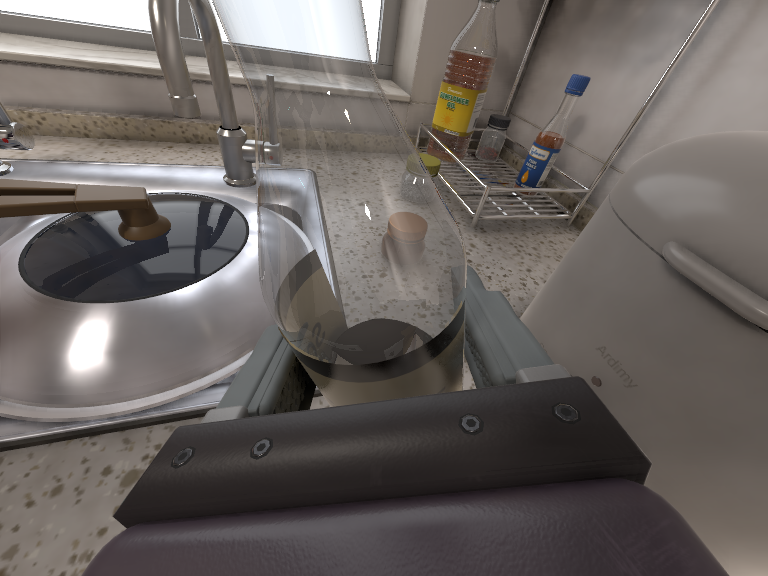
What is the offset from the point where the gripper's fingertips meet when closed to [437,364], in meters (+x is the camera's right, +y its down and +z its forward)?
(0.016, 0.016, -0.064)

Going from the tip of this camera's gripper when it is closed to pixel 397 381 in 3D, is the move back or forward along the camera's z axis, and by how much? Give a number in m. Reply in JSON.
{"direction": "back", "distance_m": 0.068}

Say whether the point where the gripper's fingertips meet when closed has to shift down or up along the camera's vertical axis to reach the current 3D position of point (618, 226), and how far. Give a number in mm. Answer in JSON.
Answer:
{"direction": "up", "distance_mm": 46}

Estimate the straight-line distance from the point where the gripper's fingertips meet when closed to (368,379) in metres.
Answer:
0.073

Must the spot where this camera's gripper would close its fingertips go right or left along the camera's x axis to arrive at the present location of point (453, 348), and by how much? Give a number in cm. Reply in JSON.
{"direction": "right", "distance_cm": 2.1}

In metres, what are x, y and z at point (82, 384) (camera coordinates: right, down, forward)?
(-0.217, 0.069, 0.209)

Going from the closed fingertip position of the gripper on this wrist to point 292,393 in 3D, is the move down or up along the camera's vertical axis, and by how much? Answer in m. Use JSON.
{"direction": "down", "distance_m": 0.032}

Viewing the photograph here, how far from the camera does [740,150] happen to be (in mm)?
151

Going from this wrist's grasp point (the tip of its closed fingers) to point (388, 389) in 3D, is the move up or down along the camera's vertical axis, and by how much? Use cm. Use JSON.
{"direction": "down", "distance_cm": 2.3}

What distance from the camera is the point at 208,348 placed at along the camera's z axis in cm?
24.0

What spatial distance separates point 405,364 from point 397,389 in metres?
0.013

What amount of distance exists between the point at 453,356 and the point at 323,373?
4.2 centimetres

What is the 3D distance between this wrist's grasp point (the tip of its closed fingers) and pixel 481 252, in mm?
327

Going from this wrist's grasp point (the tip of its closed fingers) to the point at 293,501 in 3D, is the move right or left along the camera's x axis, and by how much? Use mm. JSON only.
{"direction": "left", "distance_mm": 17}

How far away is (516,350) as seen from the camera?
0.084 metres

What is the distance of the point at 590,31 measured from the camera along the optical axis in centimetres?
50.5

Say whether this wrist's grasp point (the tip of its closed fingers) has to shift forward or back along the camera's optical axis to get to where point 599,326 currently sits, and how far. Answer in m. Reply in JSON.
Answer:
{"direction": "forward", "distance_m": 0.038}

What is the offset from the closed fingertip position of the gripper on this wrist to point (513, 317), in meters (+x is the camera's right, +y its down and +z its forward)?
(0.043, 0.003, -0.054)

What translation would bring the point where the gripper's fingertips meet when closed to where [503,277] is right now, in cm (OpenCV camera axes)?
(16.4, -2.2, 24.9)
